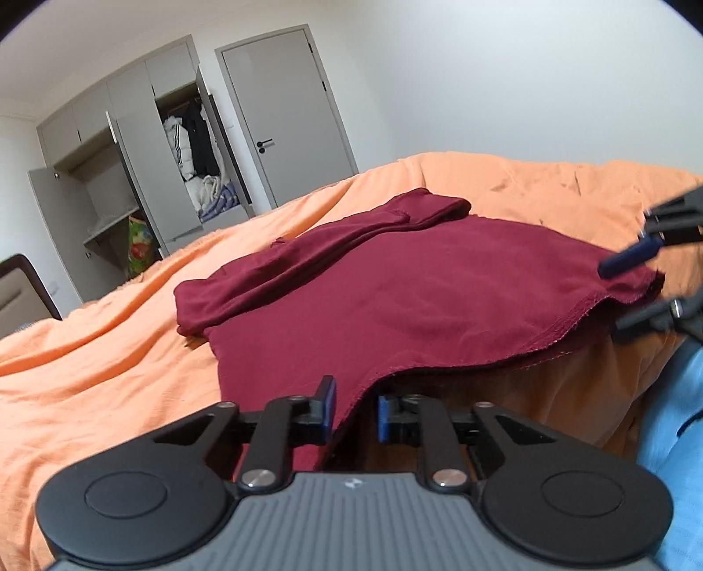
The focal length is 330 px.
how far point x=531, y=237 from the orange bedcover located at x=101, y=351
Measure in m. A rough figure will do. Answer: 0.60 meters
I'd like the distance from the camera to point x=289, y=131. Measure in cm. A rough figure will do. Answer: 264 centimeters
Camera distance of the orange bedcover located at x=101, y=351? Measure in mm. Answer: 398 millimeters
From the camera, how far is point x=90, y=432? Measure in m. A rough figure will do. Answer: 0.23 meters
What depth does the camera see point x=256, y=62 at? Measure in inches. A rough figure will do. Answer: 89 inches
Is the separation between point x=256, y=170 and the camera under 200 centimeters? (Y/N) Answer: N
